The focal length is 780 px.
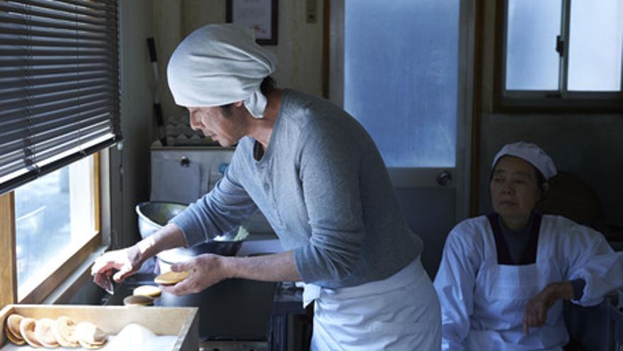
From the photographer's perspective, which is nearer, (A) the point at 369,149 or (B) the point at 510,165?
(A) the point at 369,149

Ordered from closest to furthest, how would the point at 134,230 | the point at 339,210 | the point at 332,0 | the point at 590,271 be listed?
the point at 339,210 < the point at 590,271 < the point at 134,230 < the point at 332,0

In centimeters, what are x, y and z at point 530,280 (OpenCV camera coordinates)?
(72, 35, 256)

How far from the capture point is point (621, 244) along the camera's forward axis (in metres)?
3.42

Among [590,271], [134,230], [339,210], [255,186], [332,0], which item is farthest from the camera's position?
[332,0]

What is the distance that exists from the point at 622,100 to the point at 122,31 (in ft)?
8.51

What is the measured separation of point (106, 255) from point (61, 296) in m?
0.31

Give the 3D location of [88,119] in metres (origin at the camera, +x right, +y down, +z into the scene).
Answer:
(-0.66, -0.17, 2.30)

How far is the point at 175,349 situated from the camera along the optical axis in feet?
4.83

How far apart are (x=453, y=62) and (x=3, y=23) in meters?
2.67

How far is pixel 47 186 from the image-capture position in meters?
2.31

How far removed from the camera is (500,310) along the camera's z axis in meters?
2.55

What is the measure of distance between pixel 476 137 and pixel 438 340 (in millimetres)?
2162

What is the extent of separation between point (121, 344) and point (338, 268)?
0.49 metres

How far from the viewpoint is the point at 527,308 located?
241 cm

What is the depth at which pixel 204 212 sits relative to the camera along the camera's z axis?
2.02m

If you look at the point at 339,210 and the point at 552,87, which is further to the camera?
the point at 552,87

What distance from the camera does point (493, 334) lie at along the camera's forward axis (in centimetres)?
252

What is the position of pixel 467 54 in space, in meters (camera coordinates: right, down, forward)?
(0.78, -0.61, 3.90)

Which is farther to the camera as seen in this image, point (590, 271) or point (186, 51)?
point (590, 271)

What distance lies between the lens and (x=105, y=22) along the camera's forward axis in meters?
2.46

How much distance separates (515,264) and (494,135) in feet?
4.97

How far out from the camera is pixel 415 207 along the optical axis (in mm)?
4020
